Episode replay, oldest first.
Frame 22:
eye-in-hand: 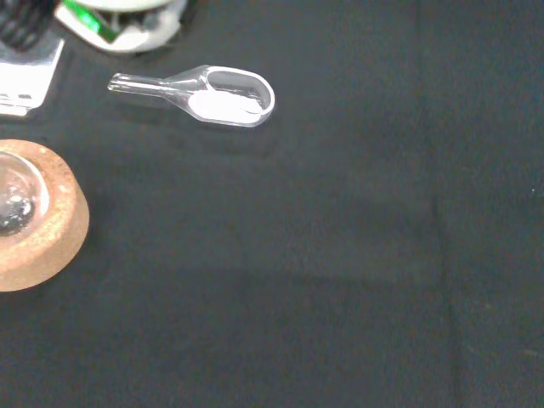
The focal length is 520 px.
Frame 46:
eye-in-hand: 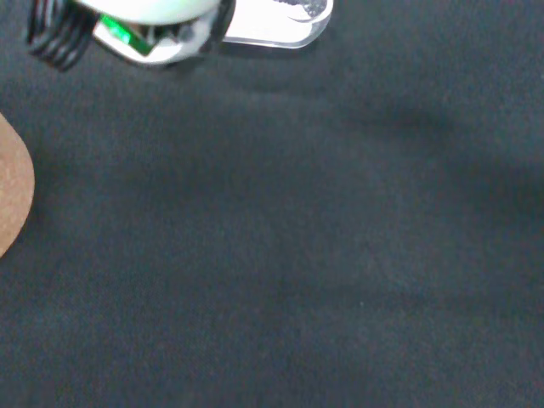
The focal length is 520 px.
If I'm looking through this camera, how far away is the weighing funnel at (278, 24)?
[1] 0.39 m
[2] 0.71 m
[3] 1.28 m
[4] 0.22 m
4
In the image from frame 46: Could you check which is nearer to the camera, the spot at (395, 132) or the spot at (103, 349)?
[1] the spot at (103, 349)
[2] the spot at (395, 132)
1
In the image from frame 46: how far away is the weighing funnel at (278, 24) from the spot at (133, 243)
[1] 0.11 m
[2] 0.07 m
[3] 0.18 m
1
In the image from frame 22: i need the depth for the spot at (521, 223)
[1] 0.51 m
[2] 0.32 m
2
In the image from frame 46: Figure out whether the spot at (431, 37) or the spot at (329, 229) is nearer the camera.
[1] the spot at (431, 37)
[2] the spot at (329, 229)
2
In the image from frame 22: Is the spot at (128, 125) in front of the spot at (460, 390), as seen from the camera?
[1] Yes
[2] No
2
